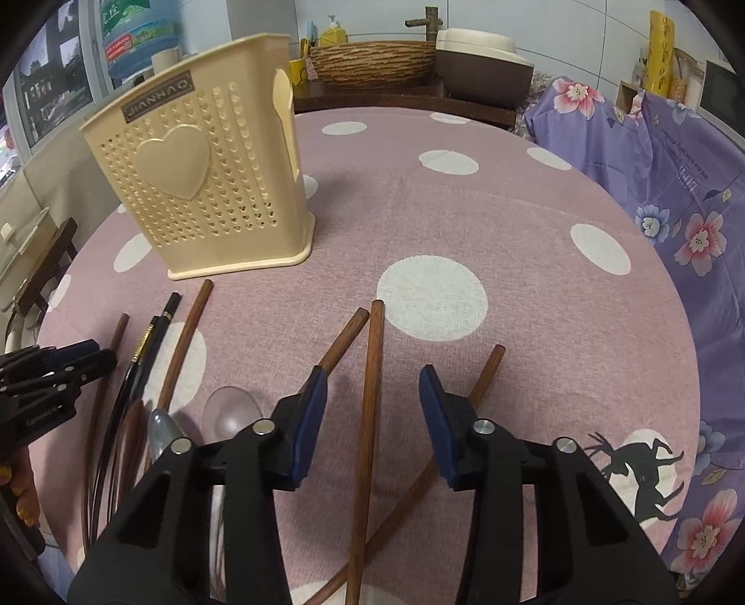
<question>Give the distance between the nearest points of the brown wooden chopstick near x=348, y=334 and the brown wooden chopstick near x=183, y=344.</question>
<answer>3.7 inches</answer>
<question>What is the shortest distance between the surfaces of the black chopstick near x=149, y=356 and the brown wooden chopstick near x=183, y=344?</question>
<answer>0.8 inches</answer>
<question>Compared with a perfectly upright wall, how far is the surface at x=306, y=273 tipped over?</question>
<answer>90 deg</answer>
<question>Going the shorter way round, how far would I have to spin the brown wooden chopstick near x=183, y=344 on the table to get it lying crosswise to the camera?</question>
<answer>86 deg</answer>
